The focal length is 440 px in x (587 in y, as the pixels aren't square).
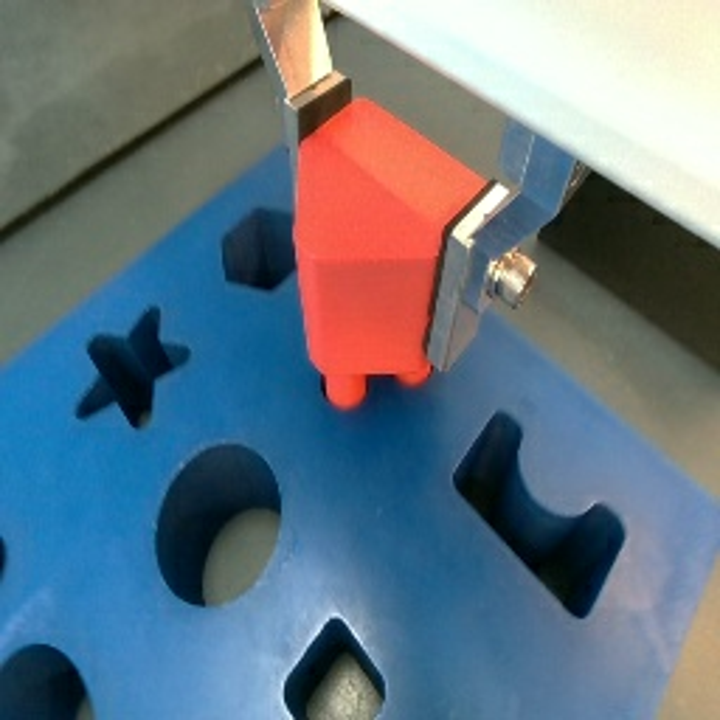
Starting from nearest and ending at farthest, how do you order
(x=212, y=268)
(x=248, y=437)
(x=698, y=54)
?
(x=698, y=54) < (x=248, y=437) < (x=212, y=268)

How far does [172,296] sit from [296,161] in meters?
0.083

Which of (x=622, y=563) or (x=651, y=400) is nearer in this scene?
(x=622, y=563)

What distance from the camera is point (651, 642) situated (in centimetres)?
12.5

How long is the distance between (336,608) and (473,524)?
4.8 centimetres

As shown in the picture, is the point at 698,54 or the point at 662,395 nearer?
the point at 698,54

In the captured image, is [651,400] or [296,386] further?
[651,400]

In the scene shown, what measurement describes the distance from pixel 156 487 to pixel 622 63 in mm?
155

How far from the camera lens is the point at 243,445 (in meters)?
0.159

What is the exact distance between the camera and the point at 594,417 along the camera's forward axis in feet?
0.515

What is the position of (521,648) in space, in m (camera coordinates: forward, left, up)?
(0.126, -0.049, -0.062)

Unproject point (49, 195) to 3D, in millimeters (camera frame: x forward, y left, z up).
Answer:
(295, 205, 85)

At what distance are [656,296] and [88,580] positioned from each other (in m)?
0.268

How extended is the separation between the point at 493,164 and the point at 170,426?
0.244 metres

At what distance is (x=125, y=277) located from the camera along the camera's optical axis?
199 millimetres

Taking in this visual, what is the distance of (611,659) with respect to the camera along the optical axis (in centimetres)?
12.4

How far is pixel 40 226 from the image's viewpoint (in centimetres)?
29.0

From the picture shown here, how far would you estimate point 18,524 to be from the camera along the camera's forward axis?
0.150 metres

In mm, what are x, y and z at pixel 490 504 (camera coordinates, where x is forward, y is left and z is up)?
(188, -60, -45)

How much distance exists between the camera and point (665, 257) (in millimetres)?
212

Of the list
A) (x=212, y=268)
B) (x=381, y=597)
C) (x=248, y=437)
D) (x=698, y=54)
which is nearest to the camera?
(x=698, y=54)

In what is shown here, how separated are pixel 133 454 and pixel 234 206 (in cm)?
10.2

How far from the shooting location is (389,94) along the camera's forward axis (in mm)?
340
